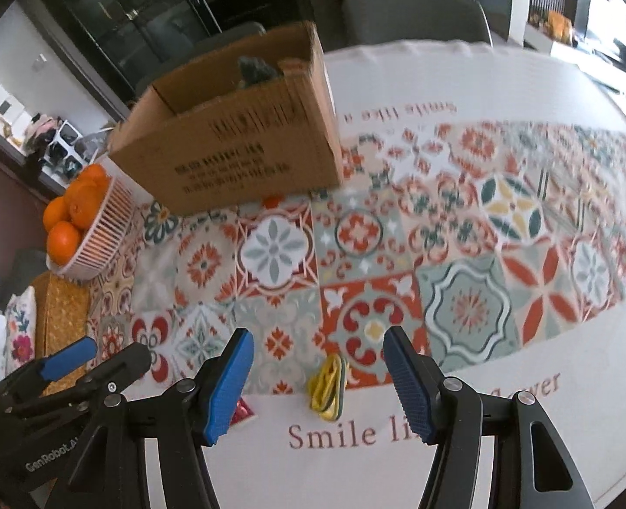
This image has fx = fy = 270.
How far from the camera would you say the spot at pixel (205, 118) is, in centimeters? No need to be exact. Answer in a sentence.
From the viewpoint of this photo, the spot at pixel (205, 118) is 19 centimeters away.
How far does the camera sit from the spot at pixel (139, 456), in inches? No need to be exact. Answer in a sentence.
The spot at pixel (139, 456) lies at roughly 2 inches from the camera.
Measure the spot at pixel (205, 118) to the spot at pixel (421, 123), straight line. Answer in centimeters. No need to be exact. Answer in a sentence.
Going straight from the spot at pixel (205, 118) to the spot at pixel (421, 123) covers 27 centimeters.
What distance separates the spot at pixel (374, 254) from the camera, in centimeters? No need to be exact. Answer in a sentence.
From where the picture was taken, the spot at pixel (374, 254) is about 26 centimeters away.
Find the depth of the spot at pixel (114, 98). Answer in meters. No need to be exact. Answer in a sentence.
In this image, the depth of the spot at pixel (114, 98) is roughly 1.08 meters.
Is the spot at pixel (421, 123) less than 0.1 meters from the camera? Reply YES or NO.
NO
